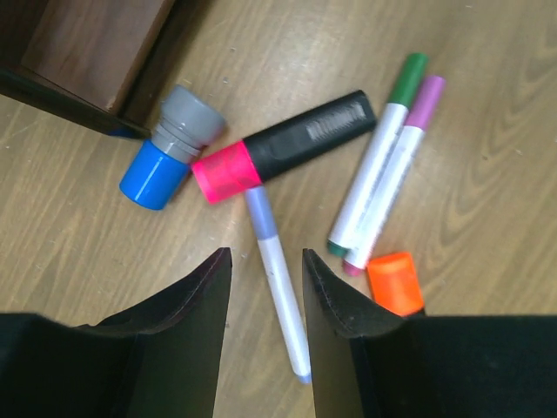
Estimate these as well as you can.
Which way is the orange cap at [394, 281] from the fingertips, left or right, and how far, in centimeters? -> right by 7.2 cm
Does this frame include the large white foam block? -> no
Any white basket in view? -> no
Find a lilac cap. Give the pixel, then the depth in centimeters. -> [261, 214], 19.8 cm
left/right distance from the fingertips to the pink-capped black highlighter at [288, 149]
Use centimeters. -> right by 1.1 cm
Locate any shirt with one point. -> not found
